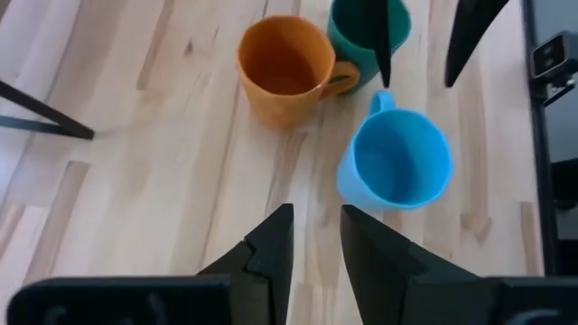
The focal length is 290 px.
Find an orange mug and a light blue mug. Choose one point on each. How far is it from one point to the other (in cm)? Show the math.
Orange mug: pixel (290, 69), depth ≈ 33.5 cm
Light blue mug: pixel (396, 166), depth ≈ 32.6 cm
Offset across the image ≈ 16.3 cm
Depth offset = 33.5 - 32.6 = 0.9 cm
Straight-line distance = √(offset across the image² + depth offset²) = √(16.3² + 0.9²) = 16.3 cm
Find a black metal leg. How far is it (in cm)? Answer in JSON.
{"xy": [79, 130], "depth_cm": 29.9}
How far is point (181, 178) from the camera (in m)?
0.320
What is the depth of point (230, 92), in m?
0.351
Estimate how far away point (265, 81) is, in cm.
34.8
